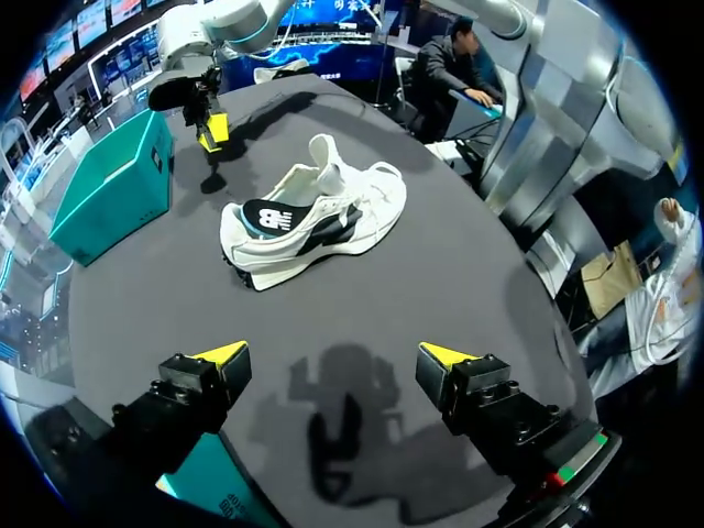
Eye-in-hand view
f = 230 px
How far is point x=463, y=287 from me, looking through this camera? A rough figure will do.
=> 335 millimetres or so.
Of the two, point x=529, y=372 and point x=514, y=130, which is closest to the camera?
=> Point x=529, y=372 is closer.
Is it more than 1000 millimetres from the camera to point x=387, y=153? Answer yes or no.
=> No
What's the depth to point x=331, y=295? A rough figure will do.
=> Point x=331, y=295 sits about 316 millimetres away.
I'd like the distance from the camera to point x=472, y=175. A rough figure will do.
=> I'd estimate 838 millimetres.
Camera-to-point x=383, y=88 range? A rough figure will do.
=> About 2058 millimetres from the camera.
